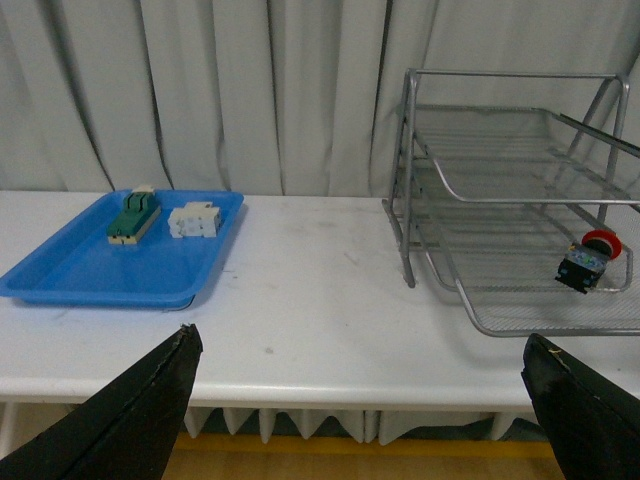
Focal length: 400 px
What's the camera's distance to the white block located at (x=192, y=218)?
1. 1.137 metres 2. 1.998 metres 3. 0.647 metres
3
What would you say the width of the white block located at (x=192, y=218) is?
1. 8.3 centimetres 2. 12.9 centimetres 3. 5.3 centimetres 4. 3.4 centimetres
1
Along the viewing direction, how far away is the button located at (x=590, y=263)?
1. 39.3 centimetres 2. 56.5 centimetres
1
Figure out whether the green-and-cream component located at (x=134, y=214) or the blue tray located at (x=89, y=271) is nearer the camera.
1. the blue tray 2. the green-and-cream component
1
